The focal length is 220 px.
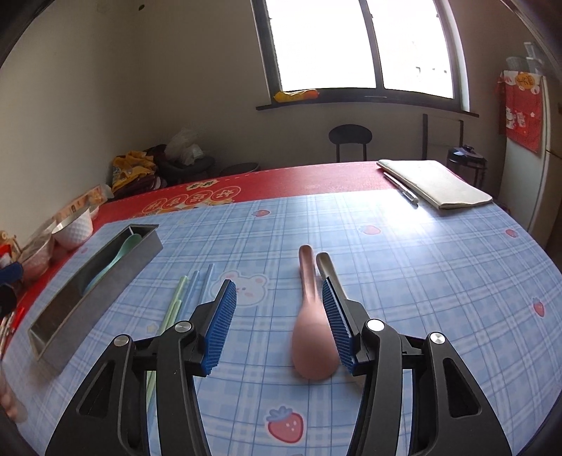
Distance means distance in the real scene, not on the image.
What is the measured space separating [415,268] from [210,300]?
22.5cm

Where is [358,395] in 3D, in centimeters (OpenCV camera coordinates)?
(5.7, 11.3, 11.2)

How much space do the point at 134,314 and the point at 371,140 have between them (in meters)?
1.35

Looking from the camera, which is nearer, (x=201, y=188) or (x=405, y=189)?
(x=405, y=189)

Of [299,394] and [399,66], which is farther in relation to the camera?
[399,66]

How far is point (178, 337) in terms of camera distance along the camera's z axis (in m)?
0.07

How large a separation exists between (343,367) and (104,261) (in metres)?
0.37

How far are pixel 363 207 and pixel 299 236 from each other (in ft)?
0.41

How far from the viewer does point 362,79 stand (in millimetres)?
1047

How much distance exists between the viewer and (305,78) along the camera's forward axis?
1.09m

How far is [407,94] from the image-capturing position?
101.3 centimetres

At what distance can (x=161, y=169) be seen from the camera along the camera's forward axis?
98.5 centimetres

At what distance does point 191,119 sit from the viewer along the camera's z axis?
1150mm

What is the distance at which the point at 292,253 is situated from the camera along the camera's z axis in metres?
0.27

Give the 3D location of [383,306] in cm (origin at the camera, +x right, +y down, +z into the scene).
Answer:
(9.8, 6.7, 17.4)

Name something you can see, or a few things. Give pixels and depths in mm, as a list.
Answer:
- pink spoon [311, 337]: 147 mm
- tabletop [422, 281]: 186 mm

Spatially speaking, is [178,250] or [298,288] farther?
[178,250]

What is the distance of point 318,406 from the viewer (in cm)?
11.3
